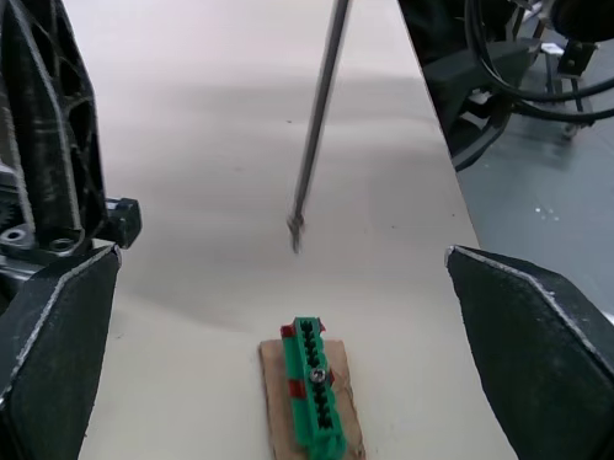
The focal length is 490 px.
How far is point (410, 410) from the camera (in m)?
0.157
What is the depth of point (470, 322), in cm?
9.0
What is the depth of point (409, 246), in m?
0.222
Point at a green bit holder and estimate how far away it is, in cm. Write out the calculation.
Position in the image: (310, 375)
Edges: (290, 398), (331, 390)
Size in pixels = sqrt((331 - 290)^2 + (398 - 390)^2) = 42 px
Actual size ≈ 1.3 cm
Depth = focal length * actual size / size in pixels = 490 * 1.3 / 42 = 15.2 cm
